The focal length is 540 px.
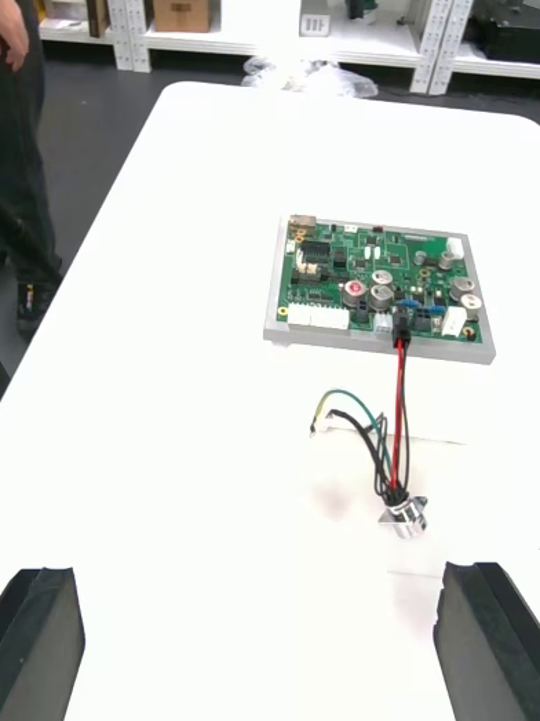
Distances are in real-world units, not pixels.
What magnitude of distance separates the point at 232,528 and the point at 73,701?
0.574 feet

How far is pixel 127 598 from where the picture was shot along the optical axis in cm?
45.7

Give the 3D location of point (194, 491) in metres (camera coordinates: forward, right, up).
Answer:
(0.519, -0.071, -0.124)

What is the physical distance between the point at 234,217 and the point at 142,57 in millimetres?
2132

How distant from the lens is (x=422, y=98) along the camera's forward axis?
2.536 meters

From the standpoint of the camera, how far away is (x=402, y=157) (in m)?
0.923

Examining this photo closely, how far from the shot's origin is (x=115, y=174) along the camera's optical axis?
2.034 m

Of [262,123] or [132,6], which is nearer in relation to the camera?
[262,123]

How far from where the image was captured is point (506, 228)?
0.814 m

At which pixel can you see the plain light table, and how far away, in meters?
[139,451], 0.541 meters

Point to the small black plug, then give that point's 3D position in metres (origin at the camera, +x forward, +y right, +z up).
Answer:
(402, 326), at (0.451, 0.111, 0.029)

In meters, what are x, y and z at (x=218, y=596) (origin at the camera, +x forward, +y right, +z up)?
(0.462, -0.043, -0.199)

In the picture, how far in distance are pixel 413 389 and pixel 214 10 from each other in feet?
8.668

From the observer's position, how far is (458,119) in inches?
40.65

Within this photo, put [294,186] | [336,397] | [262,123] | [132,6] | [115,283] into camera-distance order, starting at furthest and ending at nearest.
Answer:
[132,6] → [262,123] → [294,186] → [115,283] → [336,397]

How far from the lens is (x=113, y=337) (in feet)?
2.068

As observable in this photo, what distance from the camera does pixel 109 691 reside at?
414mm

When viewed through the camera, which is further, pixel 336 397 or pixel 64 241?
pixel 64 241

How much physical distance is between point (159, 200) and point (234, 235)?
13.8 centimetres

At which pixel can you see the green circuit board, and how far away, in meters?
(372,286), 0.494 meters
